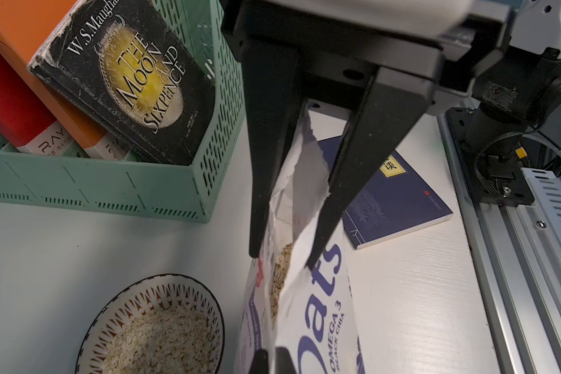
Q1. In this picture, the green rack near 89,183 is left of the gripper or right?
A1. Left

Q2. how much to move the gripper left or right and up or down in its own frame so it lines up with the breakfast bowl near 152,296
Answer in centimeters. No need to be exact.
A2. Left: 11 cm / down: 11 cm

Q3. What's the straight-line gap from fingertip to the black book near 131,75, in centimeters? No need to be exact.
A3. Roughly 30 cm

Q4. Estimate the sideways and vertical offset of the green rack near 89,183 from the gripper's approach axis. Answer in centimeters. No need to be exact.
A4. Left: 21 cm / down: 6 cm

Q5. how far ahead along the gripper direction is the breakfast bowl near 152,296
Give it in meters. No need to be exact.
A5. Roughly 0.13 m

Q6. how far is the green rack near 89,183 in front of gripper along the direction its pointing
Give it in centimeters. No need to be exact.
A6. Roughly 24 cm

